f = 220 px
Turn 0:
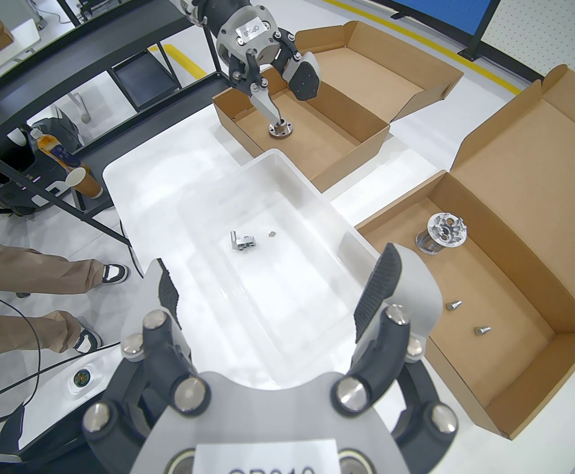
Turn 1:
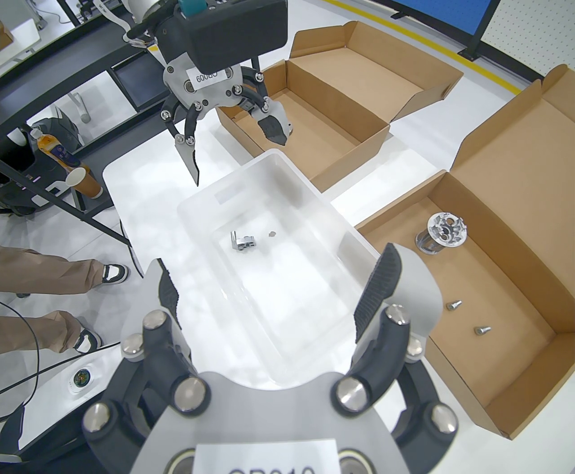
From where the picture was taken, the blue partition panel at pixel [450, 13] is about 118 centimeters away.
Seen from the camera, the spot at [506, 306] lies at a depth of 31 centimeters.
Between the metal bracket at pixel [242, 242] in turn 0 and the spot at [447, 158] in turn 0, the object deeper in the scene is the spot at [447, 158] in turn 0.
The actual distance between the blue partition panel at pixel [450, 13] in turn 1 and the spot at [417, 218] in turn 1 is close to 180 centimeters.
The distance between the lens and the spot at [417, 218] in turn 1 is 38 centimeters.
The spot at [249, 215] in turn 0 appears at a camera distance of 42 centimeters.
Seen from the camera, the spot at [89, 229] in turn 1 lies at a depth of 127 centimeters.
